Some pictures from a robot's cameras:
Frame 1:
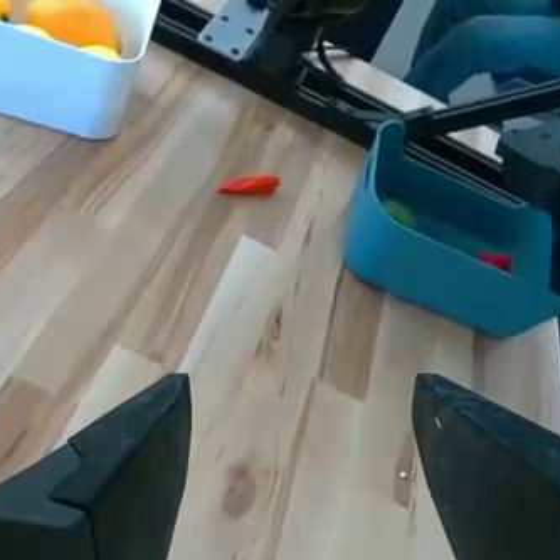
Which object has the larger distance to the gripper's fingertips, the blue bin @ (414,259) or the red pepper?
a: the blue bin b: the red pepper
b
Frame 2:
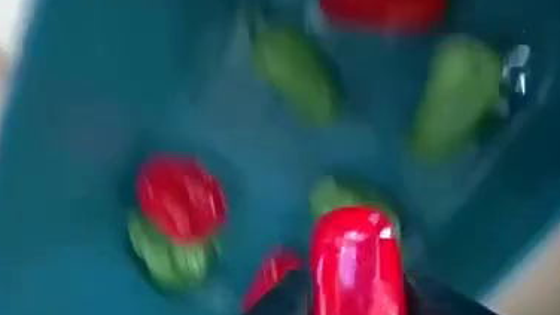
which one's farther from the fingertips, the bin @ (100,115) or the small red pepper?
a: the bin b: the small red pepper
a
